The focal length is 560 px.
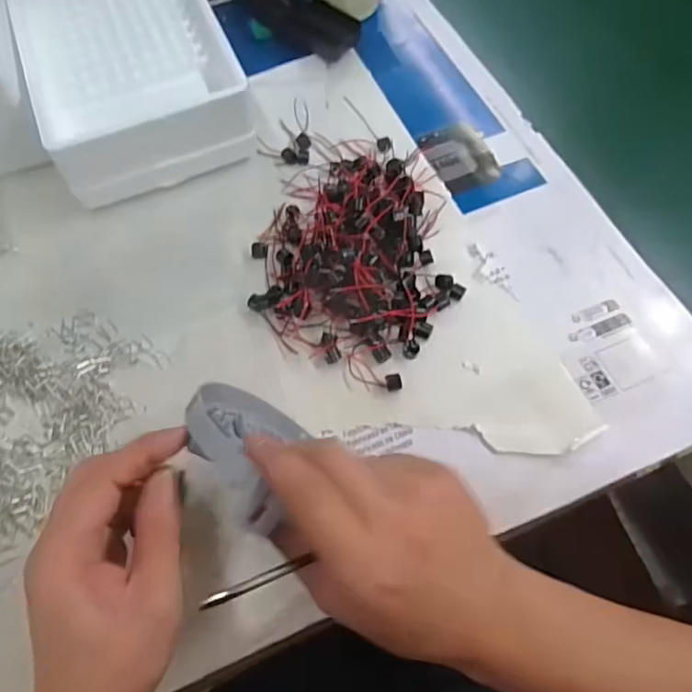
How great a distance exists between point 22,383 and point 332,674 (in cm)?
31.1

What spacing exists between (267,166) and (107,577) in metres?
0.34

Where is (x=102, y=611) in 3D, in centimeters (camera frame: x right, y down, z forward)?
(-10.8, 11.6, 25.3)

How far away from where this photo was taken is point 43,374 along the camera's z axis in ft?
1.30

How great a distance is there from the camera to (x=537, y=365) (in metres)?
0.41

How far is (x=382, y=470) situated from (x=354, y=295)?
0.17 metres

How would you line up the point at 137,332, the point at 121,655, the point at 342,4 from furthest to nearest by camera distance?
the point at 342,4 → the point at 137,332 → the point at 121,655

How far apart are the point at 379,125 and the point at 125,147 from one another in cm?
21.7

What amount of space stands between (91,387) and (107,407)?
0.02 meters

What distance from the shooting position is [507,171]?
479 mm

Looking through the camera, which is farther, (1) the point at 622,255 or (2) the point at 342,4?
(2) the point at 342,4

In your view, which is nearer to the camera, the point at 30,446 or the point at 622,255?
the point at 30,446

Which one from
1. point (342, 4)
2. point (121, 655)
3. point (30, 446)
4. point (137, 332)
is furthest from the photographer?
point (342, 4)

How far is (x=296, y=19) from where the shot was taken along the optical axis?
53.6 cm

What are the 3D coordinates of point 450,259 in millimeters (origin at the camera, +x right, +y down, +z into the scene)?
(80, -67, 437)

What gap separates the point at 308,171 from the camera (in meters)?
0.47

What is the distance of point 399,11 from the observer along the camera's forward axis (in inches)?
21.30

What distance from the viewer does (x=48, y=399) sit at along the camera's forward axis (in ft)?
1.28

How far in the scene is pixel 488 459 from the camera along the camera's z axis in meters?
0.38

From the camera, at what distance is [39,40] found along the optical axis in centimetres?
43.7

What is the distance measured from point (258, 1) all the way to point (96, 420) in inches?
17.42

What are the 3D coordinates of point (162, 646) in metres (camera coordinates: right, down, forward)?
(-0.085, 0.137, 0.266)

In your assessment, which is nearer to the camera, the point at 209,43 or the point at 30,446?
the point at 30,446
